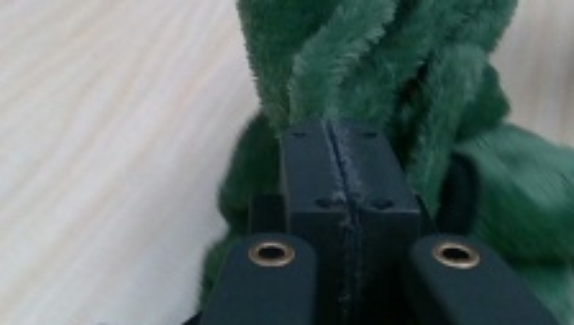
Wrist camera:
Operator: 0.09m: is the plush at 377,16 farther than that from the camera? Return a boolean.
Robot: true
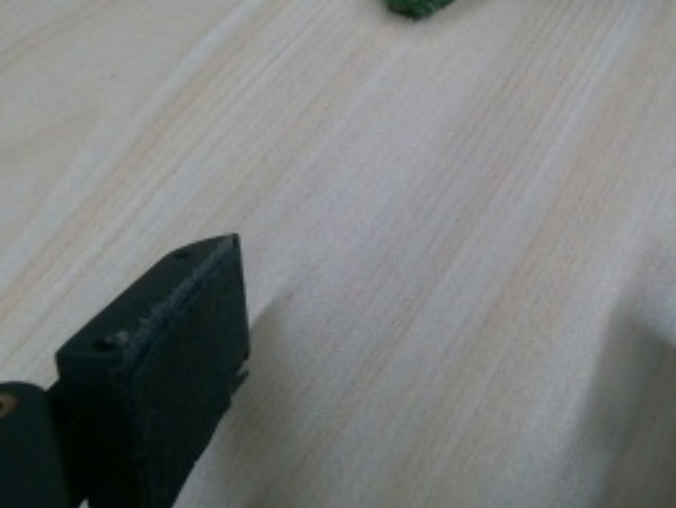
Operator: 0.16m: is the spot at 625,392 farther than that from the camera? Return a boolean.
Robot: false
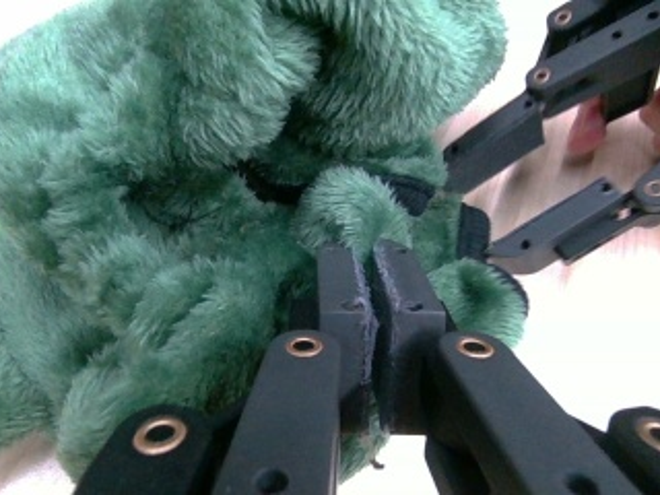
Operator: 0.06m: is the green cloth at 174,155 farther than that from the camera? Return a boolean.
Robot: true
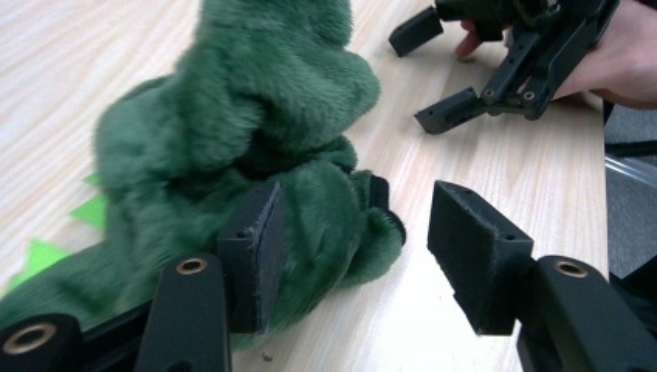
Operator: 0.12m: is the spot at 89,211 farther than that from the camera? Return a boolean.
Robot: true
